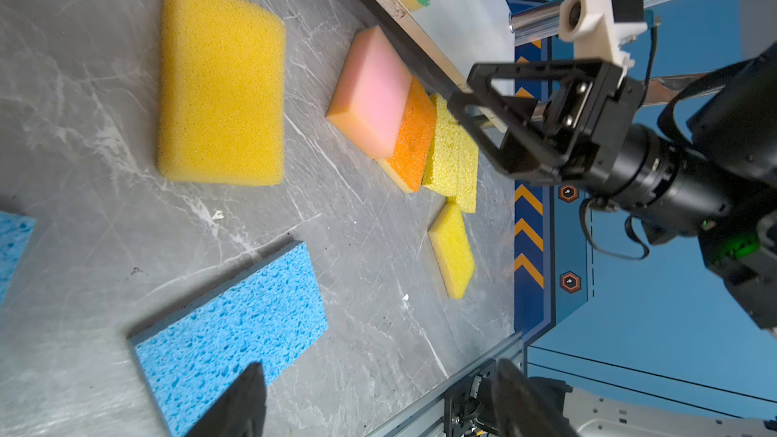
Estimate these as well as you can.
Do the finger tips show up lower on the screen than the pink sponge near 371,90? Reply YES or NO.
YES.
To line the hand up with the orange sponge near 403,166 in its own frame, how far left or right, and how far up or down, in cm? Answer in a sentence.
The in-plane displacement from the gripper axis to the orange sponge near 403,166 amounts to 3.0 centimetres right and 4.5 centimetres down.
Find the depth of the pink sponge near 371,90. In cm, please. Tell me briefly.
Roughly 30.1 centimetres from the viewpoint.
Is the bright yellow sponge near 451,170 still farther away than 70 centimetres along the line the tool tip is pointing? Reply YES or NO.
NO
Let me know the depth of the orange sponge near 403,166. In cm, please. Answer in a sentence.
I'd say 35.8 centimetres.
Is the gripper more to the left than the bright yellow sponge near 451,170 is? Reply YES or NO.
YES
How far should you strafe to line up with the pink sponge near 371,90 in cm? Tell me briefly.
Roughly 0.4 centimetres left for the pink sponge near 371,90.
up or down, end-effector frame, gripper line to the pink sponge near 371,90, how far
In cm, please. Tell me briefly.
Roughly 3.5 centimetres up.
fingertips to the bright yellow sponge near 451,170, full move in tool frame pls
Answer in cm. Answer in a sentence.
The fingertips will meet the bright yellow sponge near 451,170 after a gripper-frame move of 10.8 centimetres right, 8.9 centimetres down and 36.7 centimetres forward.
